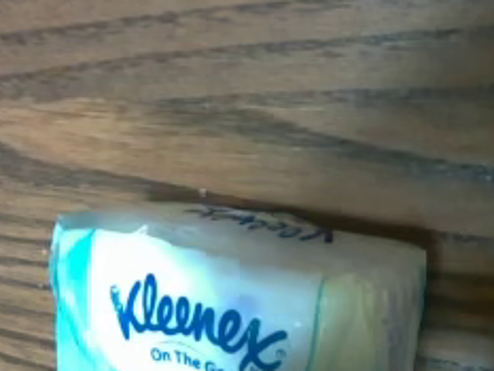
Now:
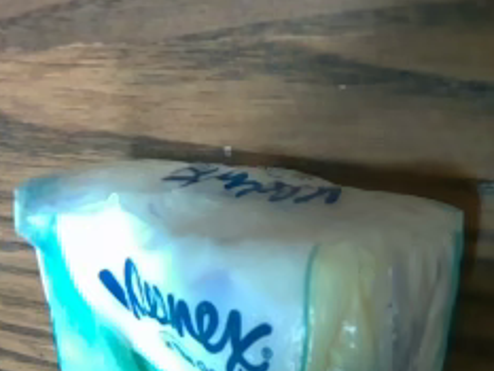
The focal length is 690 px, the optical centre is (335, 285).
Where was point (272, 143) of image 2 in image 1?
[239, 188]
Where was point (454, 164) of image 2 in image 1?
[381, 213]
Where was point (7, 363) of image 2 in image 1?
out of view
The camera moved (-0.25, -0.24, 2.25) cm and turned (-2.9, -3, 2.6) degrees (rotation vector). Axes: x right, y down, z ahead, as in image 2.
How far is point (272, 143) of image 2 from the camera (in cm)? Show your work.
In image 1: (239, 188)
Lens distortion: small
Corrected for the turn = (239, 188) rotated by (2.9, 3, -2.6) degrees = (270, 156)
Disparity in y = 156 - 143 = 13 px
Pixels from centre = 156 - 285 = -129 px
Depth = (focal length × move down - pixels from centre × move ahead) / disparity = (690 × (-0.24) - (-129) × 2.25) / 13 = (-165.6 - (-290.25)) / 13 = 124.65 / 13 = 9.6 cm
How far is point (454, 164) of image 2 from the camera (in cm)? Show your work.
In image 1: (381, 213)
Lens distortion: small
Corrected for the turn = (381, 213) rotated by (2.9, 3, -2.6) degrees = (414, 174)
Disparity in x = 414 - 454 = -40 px
Pixels from centre = 414 - 335 = 79 px
Depth = (focal length × move right - pixels from centre × move ahead) / disparity = (690 × (-0.25) - 79 × 2.25) / (-40) = (-172.5 - 177.75) / (-40) = -350.25 / (-40) = 8.8 cm
